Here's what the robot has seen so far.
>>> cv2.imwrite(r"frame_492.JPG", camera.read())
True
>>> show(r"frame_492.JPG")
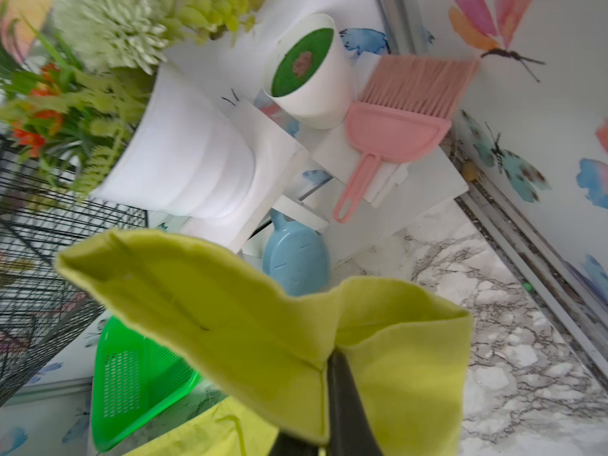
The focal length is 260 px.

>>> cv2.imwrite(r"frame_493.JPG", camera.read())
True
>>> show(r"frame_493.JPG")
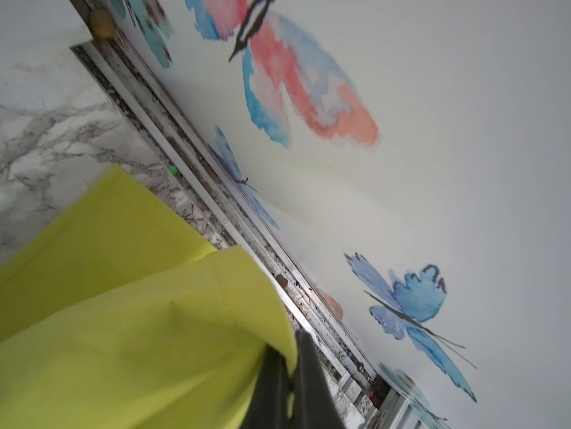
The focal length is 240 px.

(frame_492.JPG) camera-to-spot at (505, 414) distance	11in
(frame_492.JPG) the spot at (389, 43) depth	13in
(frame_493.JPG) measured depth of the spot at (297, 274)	14in
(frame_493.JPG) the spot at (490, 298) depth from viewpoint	5in
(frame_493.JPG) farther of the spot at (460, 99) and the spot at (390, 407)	The spot at (390, 407)
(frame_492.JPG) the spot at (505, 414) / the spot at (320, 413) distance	14in
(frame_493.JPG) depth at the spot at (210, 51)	7in
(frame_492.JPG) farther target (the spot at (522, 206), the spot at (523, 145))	The spot at (522, 206)
